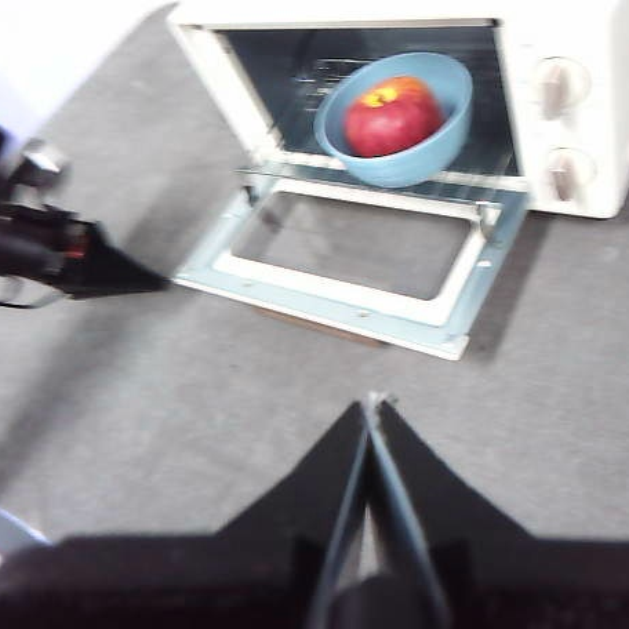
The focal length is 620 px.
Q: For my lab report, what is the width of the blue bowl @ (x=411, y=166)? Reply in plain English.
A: Somewhere near 4.5 inches.
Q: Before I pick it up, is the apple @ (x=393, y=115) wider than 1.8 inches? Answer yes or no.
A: Yes
